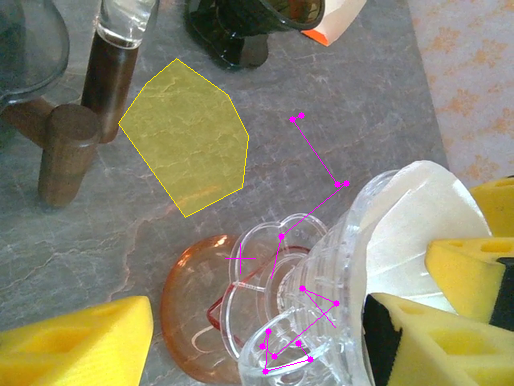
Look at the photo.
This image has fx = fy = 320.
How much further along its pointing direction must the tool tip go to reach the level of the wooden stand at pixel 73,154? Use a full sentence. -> For the fingertips to be even with the wooden stand at pixel 73,154, the arm must advance 5.1 cm.
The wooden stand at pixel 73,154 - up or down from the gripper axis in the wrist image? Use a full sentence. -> To be aimed dead at the wooden stand at pixel 73,154, I should move in my camera view up.
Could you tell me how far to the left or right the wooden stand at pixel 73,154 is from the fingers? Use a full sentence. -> The left/right displacement of the wooden stand at pixel 73,154 relative to the tool tip is 7.5 cm to the left.
